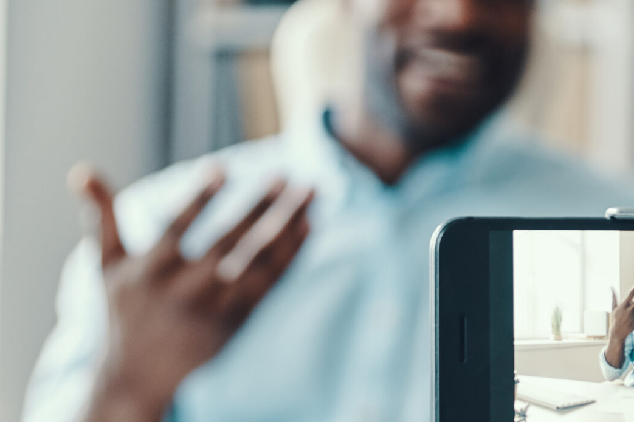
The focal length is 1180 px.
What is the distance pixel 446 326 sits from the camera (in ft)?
1.35

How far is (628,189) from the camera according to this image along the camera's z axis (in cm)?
188

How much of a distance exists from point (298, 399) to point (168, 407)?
343mm

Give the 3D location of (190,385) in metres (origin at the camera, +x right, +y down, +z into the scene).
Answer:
(-0.19, 0.26, 1.76)

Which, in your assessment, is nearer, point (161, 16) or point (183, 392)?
point (183, 392)

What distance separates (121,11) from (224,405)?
68 centimetres

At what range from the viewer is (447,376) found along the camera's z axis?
0.41 meters

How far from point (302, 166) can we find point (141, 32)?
36cm

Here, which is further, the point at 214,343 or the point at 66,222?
the point at 66,222

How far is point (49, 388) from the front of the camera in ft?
5.48

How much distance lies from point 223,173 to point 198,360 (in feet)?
0.79

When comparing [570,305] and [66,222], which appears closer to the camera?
[570,305]

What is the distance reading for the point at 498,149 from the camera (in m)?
1.94

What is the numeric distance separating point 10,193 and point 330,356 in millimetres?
532

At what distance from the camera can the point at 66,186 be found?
191 centimetres

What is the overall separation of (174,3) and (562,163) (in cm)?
72

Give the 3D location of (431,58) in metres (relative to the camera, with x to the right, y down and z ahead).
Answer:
(0.18, -0.23, 1.84)

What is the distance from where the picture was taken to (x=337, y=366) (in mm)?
1867

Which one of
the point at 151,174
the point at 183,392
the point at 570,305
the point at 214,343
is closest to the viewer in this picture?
the point at 570,305

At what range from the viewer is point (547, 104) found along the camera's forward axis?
1.90m

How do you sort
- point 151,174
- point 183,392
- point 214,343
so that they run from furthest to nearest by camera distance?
point 151,174 → point 183,392 → point 214,343

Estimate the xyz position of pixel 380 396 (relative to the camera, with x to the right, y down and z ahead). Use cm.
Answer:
(10, 28, 180)

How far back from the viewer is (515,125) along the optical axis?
1896mm
